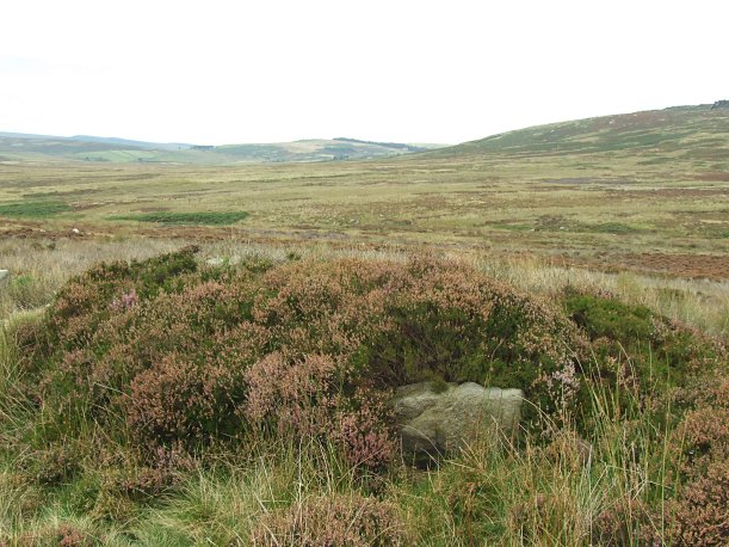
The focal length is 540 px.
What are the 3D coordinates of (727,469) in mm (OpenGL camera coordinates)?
(2002, -1083, -2893)

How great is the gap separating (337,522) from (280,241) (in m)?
24.9

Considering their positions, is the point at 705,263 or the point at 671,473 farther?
the point at 705,263

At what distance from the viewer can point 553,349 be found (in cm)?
437

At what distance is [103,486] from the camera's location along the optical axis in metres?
3.68

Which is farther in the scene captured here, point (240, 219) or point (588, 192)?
point (588, 192)

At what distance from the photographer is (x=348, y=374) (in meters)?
4.19

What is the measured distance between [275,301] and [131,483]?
2.12 meters

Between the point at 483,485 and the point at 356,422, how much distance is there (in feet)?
3.16

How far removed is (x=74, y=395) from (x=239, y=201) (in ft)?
217

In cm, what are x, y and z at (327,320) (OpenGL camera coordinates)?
(-33, -43, -487)

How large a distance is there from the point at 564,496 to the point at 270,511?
1.67m

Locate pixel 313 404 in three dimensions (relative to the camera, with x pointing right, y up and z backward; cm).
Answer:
(-39, -100, -413)

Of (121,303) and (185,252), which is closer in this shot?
(121,303)

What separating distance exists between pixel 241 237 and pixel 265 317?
27187 millimetres

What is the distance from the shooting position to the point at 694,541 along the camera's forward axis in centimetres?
262

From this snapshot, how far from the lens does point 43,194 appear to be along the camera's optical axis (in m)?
79.4

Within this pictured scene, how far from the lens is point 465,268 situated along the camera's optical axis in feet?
20.2

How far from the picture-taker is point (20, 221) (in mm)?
41686

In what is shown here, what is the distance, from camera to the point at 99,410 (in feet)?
15.1

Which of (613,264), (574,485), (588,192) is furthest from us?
(588,192)

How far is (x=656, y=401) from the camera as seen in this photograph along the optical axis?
12.9 ft

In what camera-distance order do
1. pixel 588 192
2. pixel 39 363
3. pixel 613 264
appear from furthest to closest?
pixel 588 192, pixel 613 264, pixel 39 363
